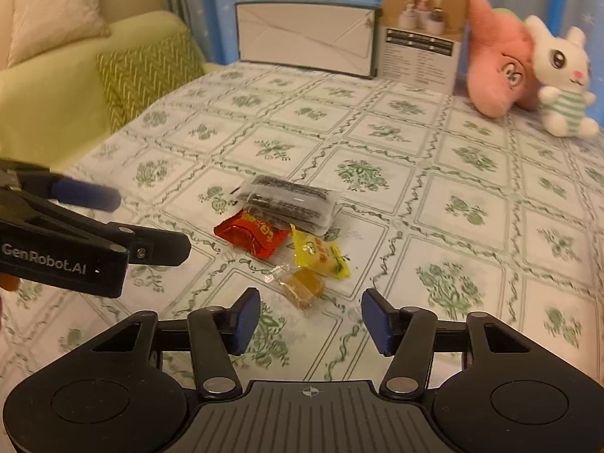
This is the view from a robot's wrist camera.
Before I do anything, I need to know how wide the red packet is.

0.024 m

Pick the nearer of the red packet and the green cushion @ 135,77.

the red packet

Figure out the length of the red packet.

0.043 m

